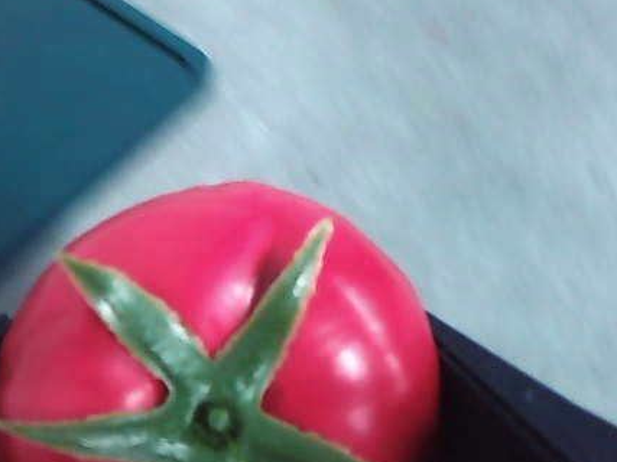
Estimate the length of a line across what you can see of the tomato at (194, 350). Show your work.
True size ~ 6.9 cm
Endpoints: (2, 350), (435, 350)
Apparent size = 435 - 2 = 433 px
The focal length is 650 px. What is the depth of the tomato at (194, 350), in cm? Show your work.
Depth = focal length * true size / apparent size = 650 * 6.9 / 433 = 10.4 cm
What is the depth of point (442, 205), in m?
0.36
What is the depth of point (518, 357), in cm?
30.9
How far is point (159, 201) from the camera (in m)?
0.12
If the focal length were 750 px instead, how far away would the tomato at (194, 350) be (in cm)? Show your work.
Depth = focal length * true size / apparent size = 750 * 6.9 / 433 = 12.0 cm
